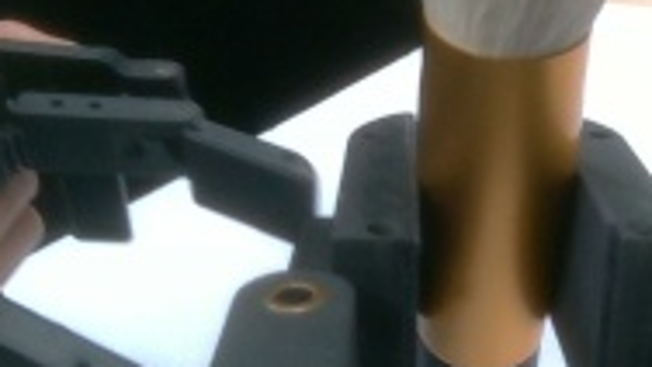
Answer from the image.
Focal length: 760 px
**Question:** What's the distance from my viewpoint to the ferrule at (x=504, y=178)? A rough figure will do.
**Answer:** ~8 cm.

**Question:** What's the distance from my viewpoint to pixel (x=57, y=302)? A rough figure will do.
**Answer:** ~44 cm.

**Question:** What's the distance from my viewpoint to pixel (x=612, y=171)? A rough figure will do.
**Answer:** ~8 cm.

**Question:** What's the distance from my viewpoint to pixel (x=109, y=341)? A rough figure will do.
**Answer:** ~39 cm.

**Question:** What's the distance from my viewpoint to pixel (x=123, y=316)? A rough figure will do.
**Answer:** ~40 cm.

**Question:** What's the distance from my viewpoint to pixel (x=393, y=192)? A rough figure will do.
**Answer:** ~8 cm.

